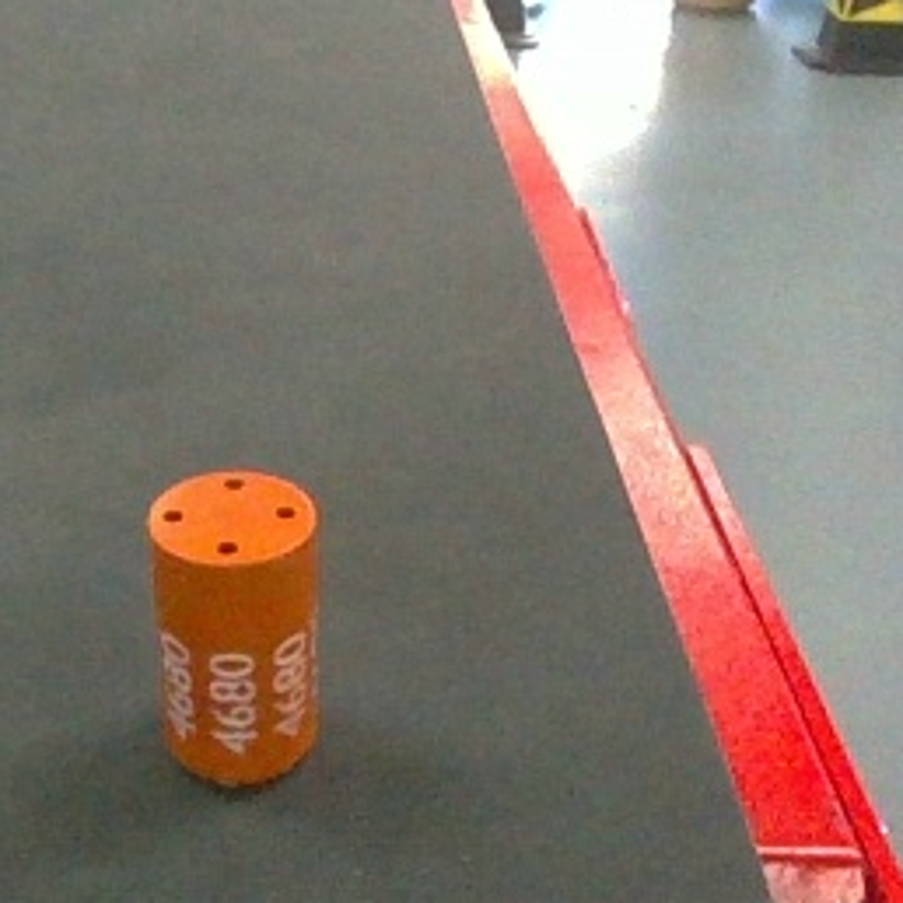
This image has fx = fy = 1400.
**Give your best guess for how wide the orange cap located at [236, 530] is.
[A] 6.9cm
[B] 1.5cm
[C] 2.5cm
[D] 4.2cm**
[D]

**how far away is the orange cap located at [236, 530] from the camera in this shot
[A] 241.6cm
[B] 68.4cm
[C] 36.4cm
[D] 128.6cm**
[C]

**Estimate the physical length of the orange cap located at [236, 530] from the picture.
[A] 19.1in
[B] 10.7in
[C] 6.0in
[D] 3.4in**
[D]

